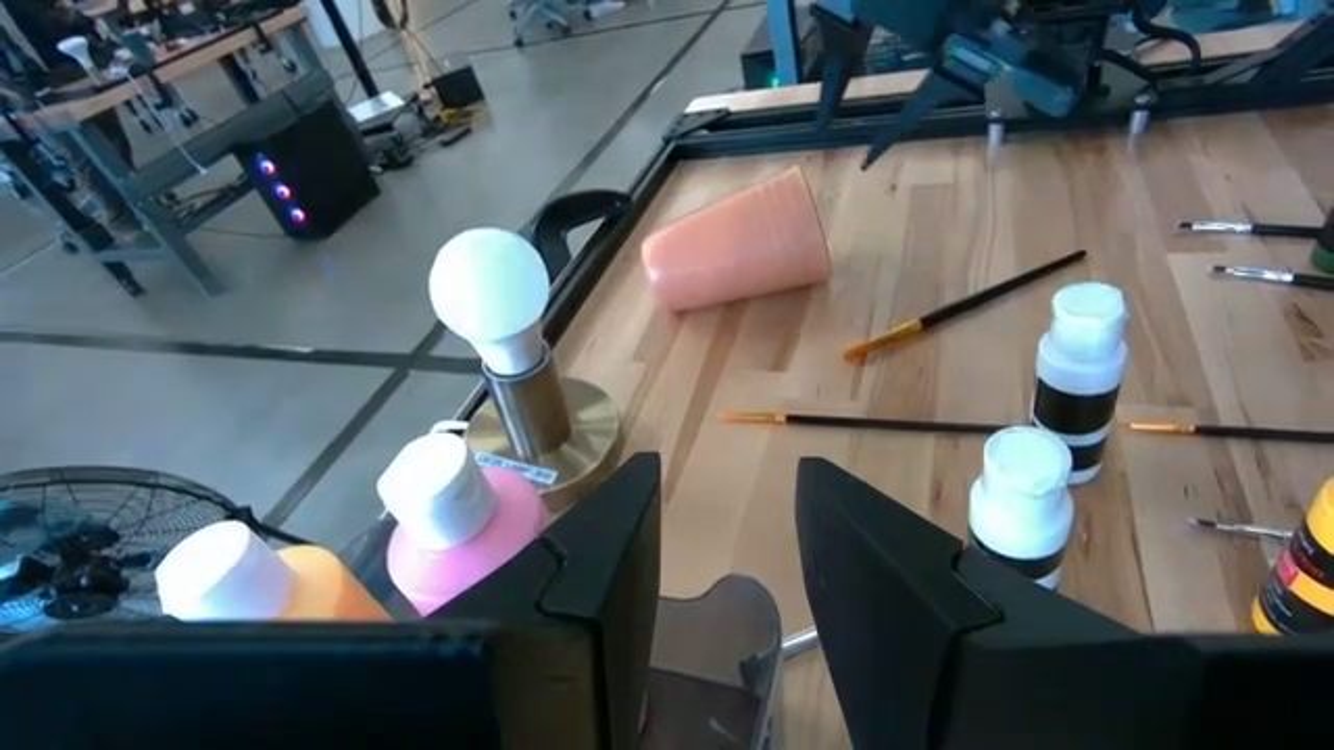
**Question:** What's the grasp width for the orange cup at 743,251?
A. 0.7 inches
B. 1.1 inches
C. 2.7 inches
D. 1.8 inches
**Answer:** C

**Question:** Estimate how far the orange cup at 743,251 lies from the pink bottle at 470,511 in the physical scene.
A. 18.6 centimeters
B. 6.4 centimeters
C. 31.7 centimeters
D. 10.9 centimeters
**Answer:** C

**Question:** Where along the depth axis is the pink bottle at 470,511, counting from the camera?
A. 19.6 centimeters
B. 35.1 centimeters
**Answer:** A

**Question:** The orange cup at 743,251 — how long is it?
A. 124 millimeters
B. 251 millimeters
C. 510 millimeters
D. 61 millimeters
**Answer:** A

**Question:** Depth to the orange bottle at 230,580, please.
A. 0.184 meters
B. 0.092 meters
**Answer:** A

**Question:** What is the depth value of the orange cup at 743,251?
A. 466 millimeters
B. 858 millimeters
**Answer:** A

